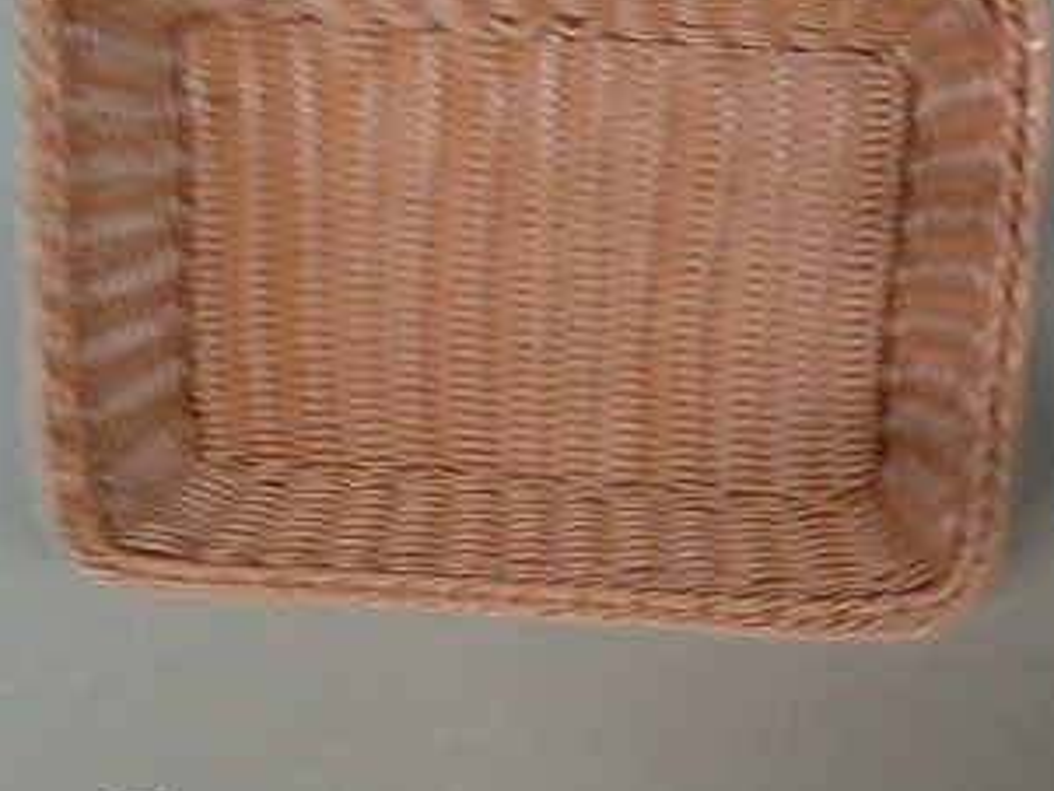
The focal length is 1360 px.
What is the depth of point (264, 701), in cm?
56.3
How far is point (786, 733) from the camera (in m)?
0.566
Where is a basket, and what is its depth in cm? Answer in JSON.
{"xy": [505, 257], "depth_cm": 52.4}
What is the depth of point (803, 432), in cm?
53.6
